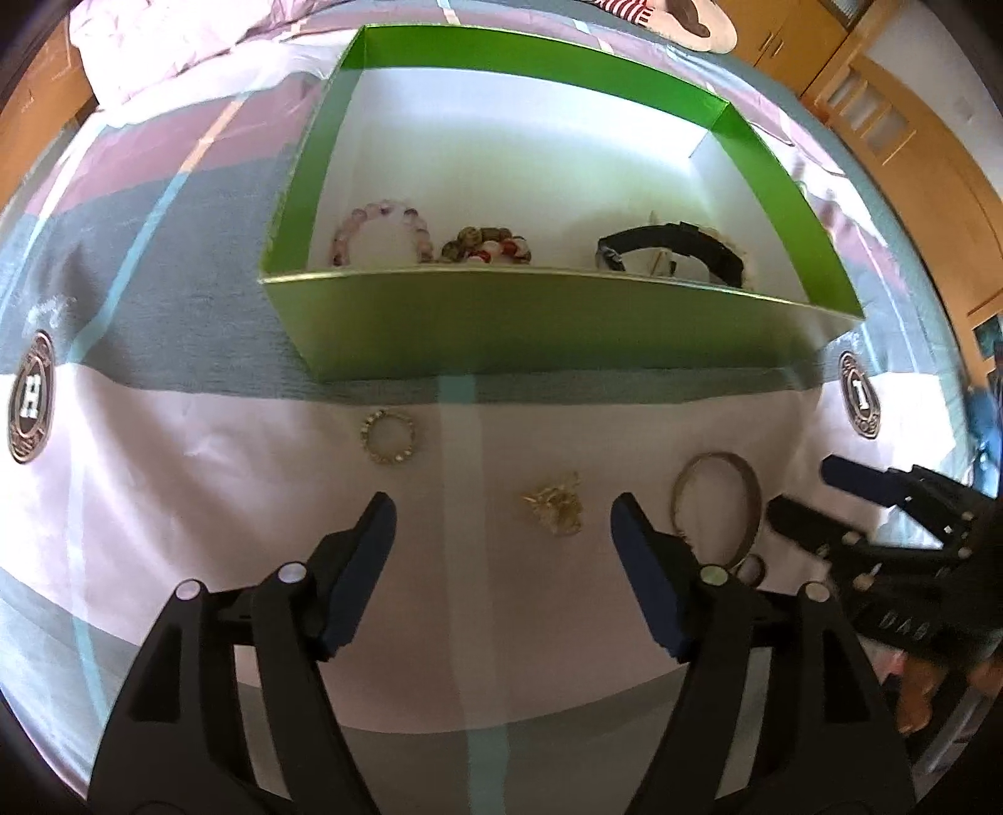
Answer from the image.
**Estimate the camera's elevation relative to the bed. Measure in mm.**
147 millimetres.

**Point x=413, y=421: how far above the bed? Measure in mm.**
0 millimetres.

